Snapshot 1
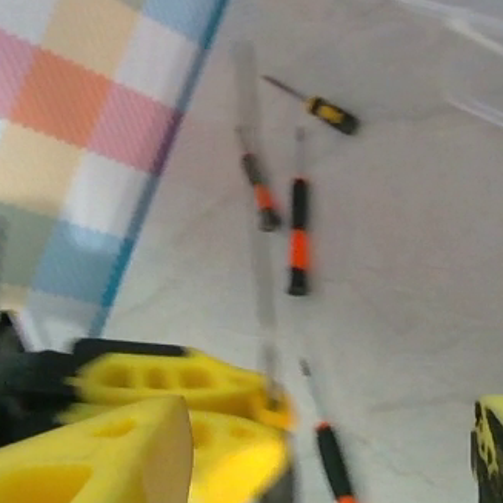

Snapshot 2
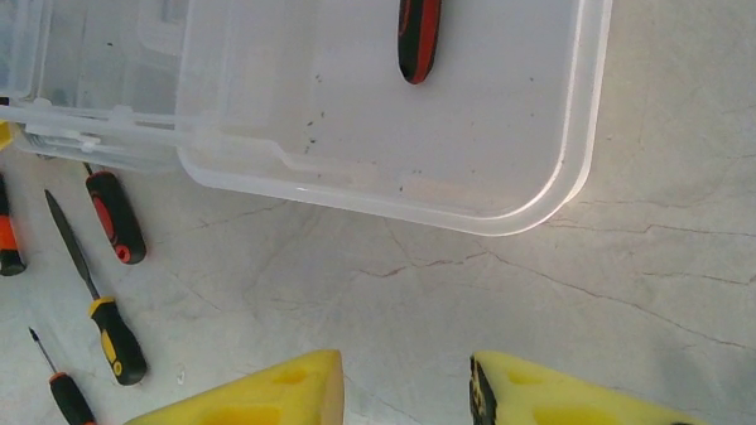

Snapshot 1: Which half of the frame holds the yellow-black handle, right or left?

right

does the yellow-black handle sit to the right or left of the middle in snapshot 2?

left

